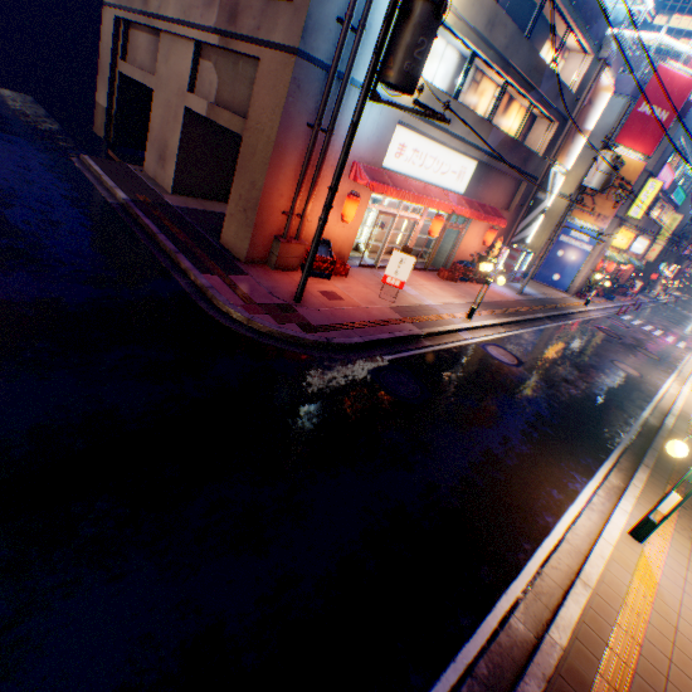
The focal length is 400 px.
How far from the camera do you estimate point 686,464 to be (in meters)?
10.8

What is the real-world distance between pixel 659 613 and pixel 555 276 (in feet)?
83.4

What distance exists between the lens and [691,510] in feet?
29.2

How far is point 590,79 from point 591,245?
435 inches

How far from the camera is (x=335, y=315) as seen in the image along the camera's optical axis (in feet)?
37.1

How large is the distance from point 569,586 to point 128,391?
732cm

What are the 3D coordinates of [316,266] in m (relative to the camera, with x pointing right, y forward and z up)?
(-0.95, 13.05, 2.64)

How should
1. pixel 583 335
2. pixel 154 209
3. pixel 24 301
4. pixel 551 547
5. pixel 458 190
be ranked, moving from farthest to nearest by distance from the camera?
pixel 583 335 > pixel 458 190 > pixel 154 209 > pixel 24 301 > pixel 551 547

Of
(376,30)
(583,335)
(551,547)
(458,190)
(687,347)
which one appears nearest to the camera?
(551,547)

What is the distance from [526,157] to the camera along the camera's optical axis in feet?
63.7

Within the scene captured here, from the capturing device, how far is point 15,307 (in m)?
7.28

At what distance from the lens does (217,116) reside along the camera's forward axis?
515 inches

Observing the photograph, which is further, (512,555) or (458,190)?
(458,190)

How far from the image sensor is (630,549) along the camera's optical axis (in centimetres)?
710

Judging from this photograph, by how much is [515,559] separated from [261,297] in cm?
793

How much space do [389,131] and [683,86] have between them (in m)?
21.7

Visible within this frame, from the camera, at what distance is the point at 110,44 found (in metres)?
18.4

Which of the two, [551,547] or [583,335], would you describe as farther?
[583,335]

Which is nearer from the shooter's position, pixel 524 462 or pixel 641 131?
pixel 524 462

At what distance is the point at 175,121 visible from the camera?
49.7 ft

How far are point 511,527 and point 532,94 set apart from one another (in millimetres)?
17943

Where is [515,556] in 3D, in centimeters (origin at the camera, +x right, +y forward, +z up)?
(262, 635, -324)

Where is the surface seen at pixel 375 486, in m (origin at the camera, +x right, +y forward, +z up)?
(0.49, 6.59, -2.24)
